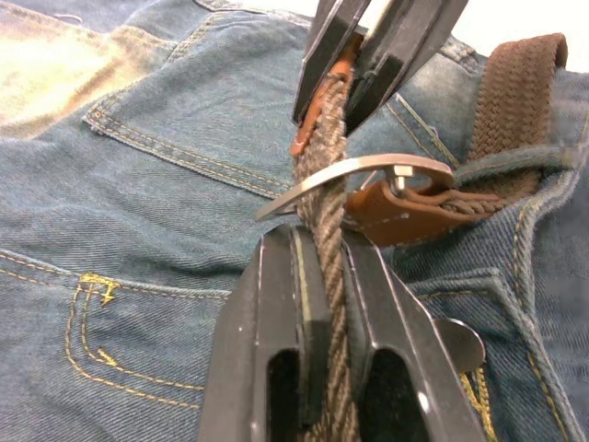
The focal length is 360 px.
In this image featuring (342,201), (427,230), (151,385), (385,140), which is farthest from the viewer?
(385,140)

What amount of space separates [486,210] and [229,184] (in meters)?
0.125

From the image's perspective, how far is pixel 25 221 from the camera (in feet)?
0.585

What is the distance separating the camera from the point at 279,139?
0.210m

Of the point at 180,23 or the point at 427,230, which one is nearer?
the point at 427,230

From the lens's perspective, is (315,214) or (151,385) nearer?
(315,214)

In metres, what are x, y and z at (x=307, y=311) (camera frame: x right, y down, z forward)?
(0.002, 0.015, 0.060)

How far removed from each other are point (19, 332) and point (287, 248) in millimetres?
141

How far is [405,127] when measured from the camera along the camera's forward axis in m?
0.204

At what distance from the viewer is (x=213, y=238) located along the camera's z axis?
0.553 feet

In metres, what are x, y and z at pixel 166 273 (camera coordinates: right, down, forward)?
(-0.056, 0.023, 0.158)

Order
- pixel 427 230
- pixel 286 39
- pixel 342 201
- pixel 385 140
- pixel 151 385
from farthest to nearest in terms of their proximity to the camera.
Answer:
1. pixel 286 39
2. pixel 385 140
3. pixel 151 385
4. pixel 427 230
5. pixel 342 201

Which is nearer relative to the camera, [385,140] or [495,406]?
[495,406]

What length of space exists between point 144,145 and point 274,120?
78mm

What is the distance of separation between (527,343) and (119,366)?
0.446ft

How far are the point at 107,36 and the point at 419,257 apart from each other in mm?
298

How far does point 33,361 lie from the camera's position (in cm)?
14.1

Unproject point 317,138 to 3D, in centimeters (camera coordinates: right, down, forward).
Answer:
(0.5, -1.9, 8.5)

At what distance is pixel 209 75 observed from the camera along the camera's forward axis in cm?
24.6

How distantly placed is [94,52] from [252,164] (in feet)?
0.593

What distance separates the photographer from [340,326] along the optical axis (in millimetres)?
63

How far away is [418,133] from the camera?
199 millimetres

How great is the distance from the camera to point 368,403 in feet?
0.199
